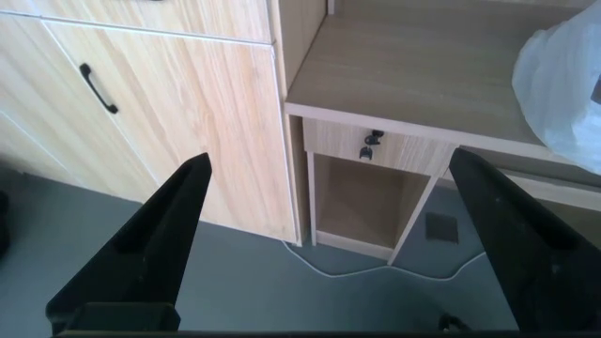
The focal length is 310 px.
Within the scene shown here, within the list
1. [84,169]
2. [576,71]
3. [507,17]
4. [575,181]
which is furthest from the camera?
[84,169]

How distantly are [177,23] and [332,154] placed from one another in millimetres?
360

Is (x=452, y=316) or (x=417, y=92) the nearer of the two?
(x=417, y=92)

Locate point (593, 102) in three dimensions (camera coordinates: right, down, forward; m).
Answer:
(0.372, -0.090, 0.379)

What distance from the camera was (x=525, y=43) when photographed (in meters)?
0.57

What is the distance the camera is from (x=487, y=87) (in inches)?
21.36

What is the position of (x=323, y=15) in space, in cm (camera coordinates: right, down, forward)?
(5.6, -36.1, 69.0)

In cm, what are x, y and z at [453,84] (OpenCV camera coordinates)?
(28.1, -16.2, 55.2)

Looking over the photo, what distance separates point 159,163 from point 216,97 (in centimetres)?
37.5

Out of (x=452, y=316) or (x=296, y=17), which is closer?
(x=296, y=17)

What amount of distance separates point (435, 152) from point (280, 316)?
0.72 metres

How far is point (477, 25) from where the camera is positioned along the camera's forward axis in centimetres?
66.1

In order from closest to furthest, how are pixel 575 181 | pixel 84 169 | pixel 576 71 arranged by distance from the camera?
pixel 576 71 → pixel 575 181 → pixel 84 169

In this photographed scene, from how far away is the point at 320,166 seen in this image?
78.9 centimetres

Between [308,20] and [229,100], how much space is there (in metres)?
0.22

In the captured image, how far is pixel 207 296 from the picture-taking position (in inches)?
40.25

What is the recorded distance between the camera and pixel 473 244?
3.533 ft

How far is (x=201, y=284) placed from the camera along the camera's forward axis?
3.429ft

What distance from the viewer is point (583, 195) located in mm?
533

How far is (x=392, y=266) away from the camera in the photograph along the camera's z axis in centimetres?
105.1

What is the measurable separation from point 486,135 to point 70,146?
1104 millimetres

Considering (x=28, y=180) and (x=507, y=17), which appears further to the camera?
(x=28, y=180)

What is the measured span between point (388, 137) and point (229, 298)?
0.78 meters
